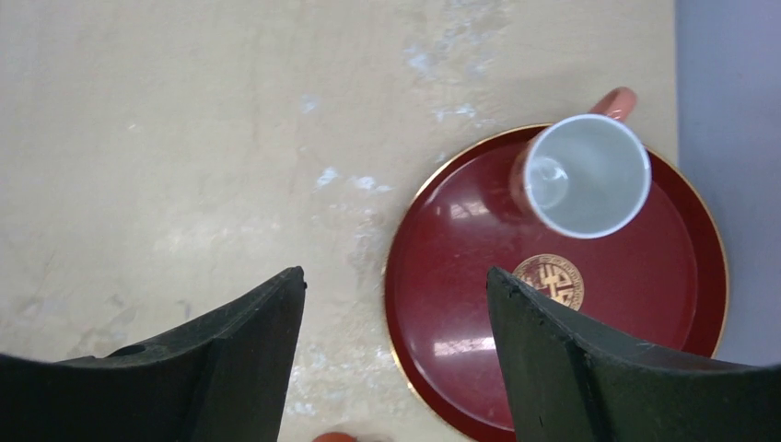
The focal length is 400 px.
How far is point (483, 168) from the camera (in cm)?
36.5
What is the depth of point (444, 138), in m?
0.369
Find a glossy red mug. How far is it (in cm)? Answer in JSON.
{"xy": [581, 166], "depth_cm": 32.6}
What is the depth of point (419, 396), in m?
0.363
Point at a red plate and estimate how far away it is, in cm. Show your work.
Pixel: (641, 278)
Opposite edges: (391, 337), (701, 202)
Size in pixels = sqrt((701 - 391)^2 + (337 - 202)^2) = 338 px
Physical size: about 29.7 cm
Depth = focal length * physical size / size in pixels = 400 * 29.7 / 338 = 35.1 cm
